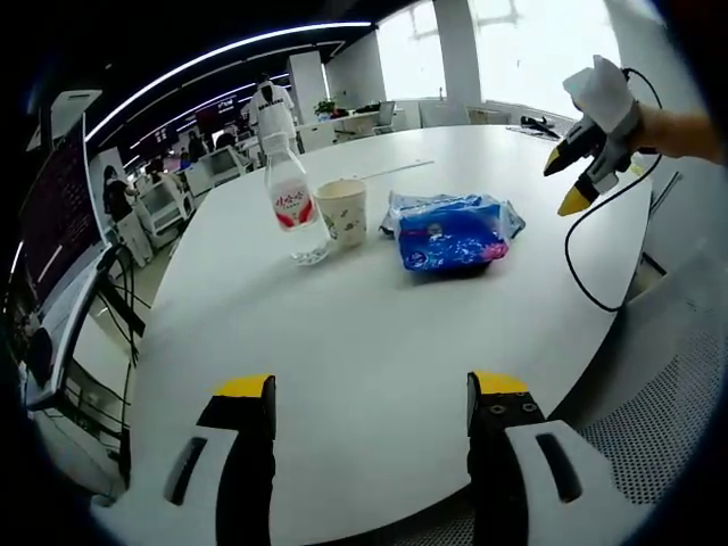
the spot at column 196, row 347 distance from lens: 23.3 cm
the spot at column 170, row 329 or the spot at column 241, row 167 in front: the spot at column 170, row 329
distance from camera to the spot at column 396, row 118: 313.5 cm
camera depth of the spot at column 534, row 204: 37.7 cm
